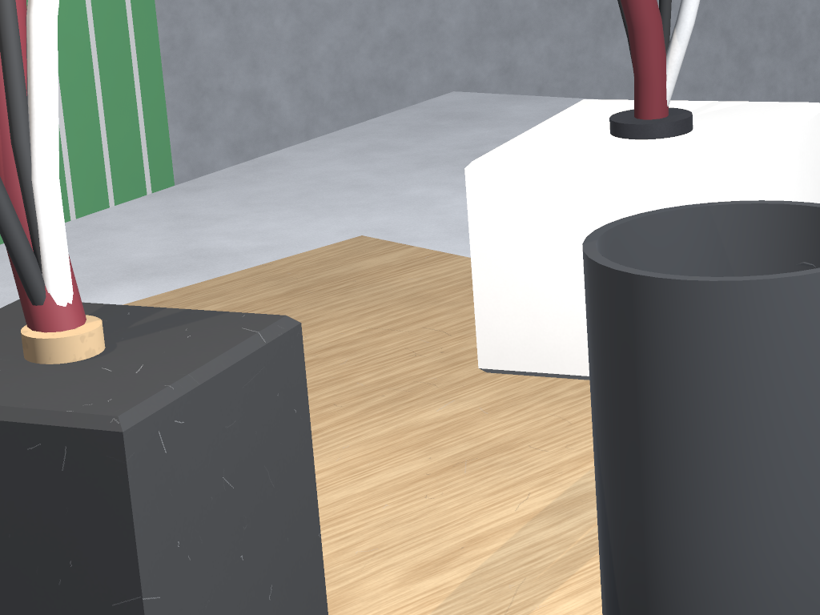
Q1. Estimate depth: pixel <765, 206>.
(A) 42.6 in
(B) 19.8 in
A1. B

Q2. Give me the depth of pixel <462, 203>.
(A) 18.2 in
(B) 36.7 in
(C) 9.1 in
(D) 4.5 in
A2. B

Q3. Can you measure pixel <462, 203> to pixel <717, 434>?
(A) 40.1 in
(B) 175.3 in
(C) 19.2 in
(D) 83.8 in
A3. C

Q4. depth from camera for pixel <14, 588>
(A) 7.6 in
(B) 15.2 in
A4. B

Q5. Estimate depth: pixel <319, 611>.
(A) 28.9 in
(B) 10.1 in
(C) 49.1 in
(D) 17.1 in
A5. D

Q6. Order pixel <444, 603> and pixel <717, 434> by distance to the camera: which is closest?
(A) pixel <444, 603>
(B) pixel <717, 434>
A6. B

